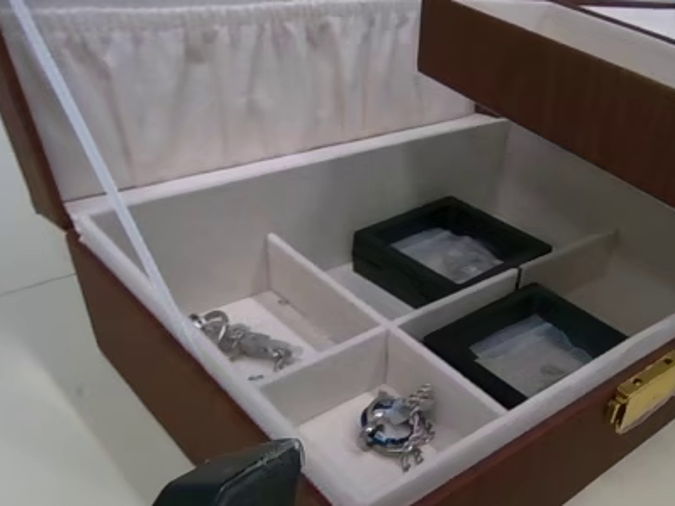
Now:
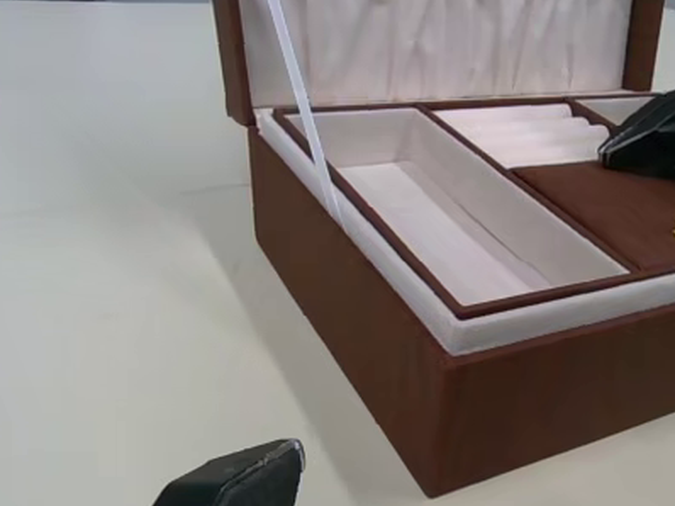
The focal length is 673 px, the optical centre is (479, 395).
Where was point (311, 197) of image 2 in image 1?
[157, 323]
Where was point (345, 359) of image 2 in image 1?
hidden
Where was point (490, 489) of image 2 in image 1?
out of view
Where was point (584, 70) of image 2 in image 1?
[436, 99]
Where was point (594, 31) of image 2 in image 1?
hidden
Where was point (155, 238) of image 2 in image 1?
out of view
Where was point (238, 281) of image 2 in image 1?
[86, 407]
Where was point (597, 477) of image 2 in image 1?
out of view
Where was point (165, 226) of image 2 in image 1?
out of view
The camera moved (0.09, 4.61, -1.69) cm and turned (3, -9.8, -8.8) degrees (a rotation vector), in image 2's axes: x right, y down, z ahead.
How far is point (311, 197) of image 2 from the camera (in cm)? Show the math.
Match in image 1: (157, 323)
Lens distortion: small
Without the rotation = (157, 323) rotated by (-3, 9.8, 8.8) degrees = (301, 325)
Disparity in y = 325 - 197 = 128 px
Pixels from centre = 325 - 395 = -70 px
Depth = (focal length × move down - pixels from centre × move ahead) / disparity = (673 × 4.61 - (-70) × (-1.69)) / 128 = (3102.53 - 118.3) / 128 = 2984.23 / 128 = 23.3 cm
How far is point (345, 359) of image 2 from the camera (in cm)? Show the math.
Match in image 1: hidden, so can't triangulate
Depth by eye ≈ 23.2 cm
